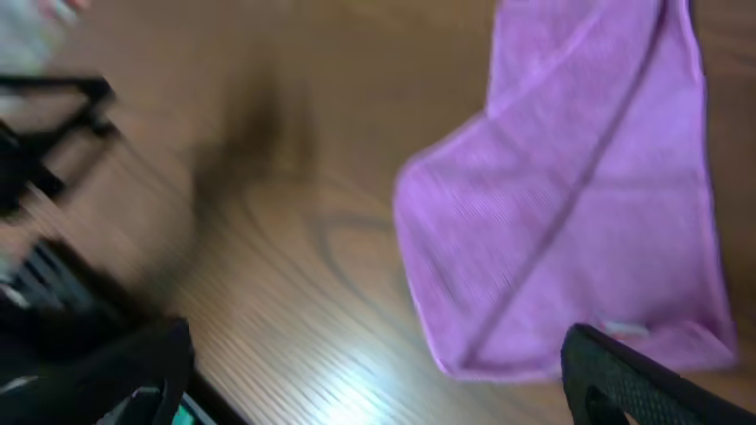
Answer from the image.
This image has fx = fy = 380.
Which half of the photo, left or right, would you crop off to keep the cloth seen at (579,201)?
A. left B. right
Answer:
A. left
If this photo were printed across a two-page spread, which page would the cloth seen at (579,201) be on, right or left?
A. right B. left
Answer:
A. right
